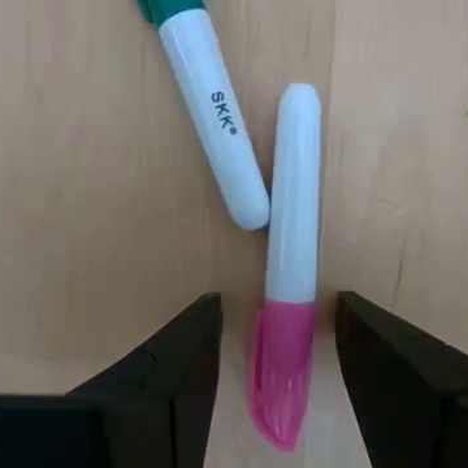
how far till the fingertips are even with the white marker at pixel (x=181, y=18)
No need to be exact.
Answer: 6 millimetres ahead.
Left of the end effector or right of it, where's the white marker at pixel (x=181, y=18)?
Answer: Going by the photo, left.
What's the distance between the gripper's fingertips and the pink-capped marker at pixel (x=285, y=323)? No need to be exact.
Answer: Close to 13 millimetres.
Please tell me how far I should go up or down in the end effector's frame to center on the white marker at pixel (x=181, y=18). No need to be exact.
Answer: Nudge it 68 millimetres up.
